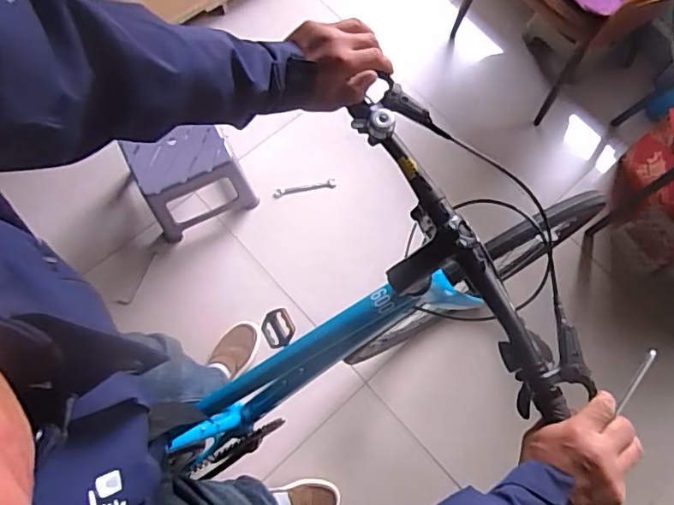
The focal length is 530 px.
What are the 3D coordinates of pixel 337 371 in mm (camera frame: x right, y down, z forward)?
(3, 332, 1485)

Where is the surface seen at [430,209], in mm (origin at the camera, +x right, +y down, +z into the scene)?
(113, -52, 639)

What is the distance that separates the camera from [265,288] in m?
1.558

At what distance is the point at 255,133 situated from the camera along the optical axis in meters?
1.639

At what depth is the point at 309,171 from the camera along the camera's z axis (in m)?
1.641

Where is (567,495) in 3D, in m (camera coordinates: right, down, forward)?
(0.217, 0.229, 0.487)

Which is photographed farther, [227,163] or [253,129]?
[253,129]

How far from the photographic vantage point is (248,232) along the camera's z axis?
161.0 cm

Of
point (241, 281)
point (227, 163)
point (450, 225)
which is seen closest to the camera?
point (450, 225)

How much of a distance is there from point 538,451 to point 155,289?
1223 mm

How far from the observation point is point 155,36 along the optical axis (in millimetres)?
441

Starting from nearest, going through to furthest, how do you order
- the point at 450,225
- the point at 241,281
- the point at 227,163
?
1. the point at 450,225
2. the point at 227,163
3. the point at 241,281

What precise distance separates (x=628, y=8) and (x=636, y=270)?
733 millimetres

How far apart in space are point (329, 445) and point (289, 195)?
2.393ft

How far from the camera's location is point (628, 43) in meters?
1.762

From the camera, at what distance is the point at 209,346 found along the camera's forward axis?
145.9 cm

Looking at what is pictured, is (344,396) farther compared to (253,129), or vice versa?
(253,129)

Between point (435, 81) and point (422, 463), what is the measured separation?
1.472 meters

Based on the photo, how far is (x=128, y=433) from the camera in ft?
1.148

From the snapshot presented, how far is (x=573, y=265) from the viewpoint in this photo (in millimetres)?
1579

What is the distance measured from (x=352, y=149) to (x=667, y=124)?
0.911m

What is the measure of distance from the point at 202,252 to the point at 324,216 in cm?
37.0

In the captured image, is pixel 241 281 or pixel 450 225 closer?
pixel 450 225
